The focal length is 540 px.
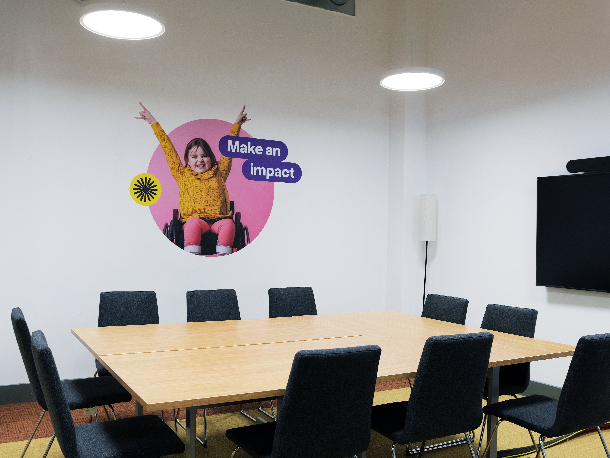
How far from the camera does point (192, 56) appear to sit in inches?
216

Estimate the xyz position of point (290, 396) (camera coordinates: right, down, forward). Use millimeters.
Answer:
(-59, 680, 2179)

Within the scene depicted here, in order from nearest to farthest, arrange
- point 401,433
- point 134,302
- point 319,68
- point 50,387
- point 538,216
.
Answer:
point 50,387 < point 401,433 < point 134,302 < point 538,216 < point 319,68

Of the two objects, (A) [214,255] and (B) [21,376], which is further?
(A) [214,255]

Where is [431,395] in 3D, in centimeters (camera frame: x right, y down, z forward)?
(61, 80, 261)

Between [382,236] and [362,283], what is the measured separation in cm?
65

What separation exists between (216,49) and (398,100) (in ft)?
7.60

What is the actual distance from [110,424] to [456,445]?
254 cm

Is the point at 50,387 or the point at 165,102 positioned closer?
the point at 50,387

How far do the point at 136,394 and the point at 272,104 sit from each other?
14.2ft

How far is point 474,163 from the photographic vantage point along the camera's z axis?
237 inches

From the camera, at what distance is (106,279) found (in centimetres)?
504

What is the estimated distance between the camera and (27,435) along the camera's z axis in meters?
3.89

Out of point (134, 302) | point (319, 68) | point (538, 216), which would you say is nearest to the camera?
point (134, 302)

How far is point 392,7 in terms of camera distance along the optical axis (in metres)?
6.73

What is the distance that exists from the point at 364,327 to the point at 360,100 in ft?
11.2

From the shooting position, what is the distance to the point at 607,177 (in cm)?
464

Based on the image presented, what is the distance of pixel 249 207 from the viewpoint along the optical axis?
576 cm

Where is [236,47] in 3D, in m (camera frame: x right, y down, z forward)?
(-0.74, -1.94, 5.72)

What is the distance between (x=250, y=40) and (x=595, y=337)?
450 cm

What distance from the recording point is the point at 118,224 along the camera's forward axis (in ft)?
16.7

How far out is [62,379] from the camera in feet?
14.8

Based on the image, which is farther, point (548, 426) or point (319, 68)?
point (319, 68)
